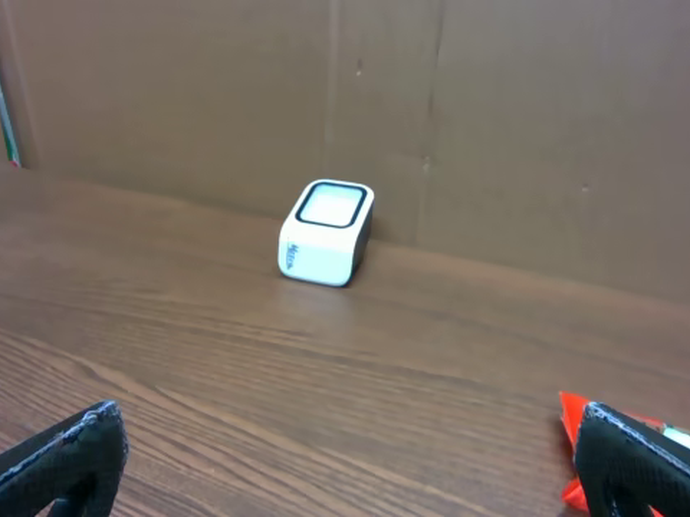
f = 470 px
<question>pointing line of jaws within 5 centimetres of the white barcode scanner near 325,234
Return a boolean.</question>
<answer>false</answer>
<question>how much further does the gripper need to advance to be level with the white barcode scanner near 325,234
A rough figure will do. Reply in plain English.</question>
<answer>Looking down the gripper's axis, the fingertips are behind the white barcode scanner near 325,234 by 0.42 metres.</answer>
